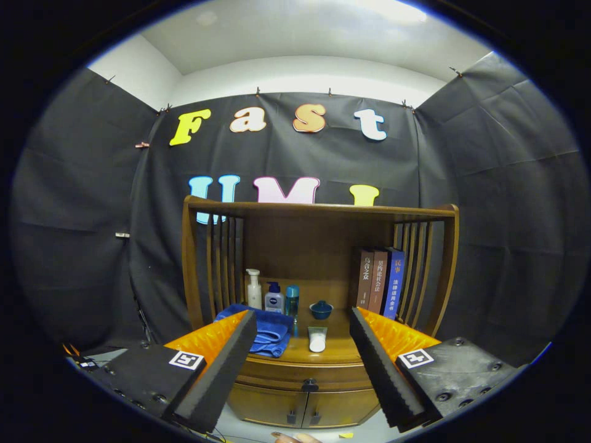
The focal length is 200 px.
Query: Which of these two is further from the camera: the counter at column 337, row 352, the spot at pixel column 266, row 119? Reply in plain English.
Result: It's the spot at pixel column 266, row 119.
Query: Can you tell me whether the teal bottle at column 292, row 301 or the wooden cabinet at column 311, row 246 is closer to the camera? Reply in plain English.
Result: The nearer one is the teal bottle.
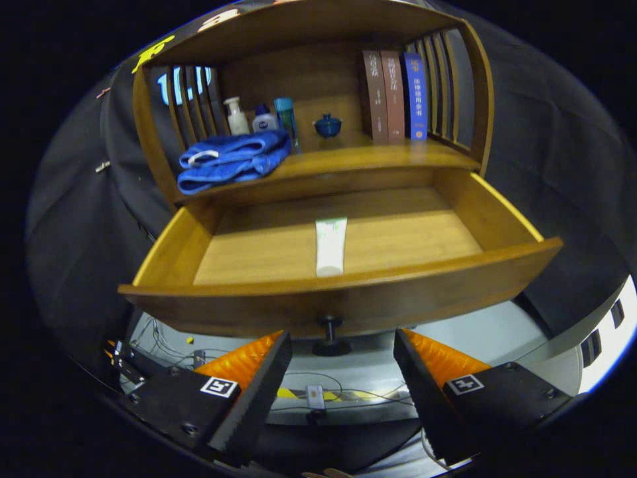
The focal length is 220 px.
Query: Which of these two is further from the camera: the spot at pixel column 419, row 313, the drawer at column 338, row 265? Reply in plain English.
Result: It's the drawer at column 338, row 265.
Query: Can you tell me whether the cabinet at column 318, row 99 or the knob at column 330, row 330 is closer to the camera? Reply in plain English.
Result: The nearer one is the knob.
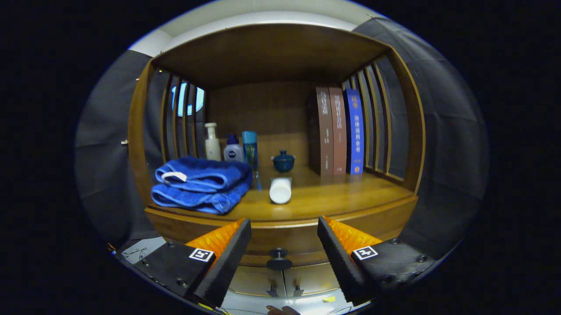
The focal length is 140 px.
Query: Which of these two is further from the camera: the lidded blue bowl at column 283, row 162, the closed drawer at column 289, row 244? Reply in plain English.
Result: It's the lidded blue bowl.
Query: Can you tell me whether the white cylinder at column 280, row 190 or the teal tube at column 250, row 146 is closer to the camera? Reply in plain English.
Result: The nearer one is the white cylinder.
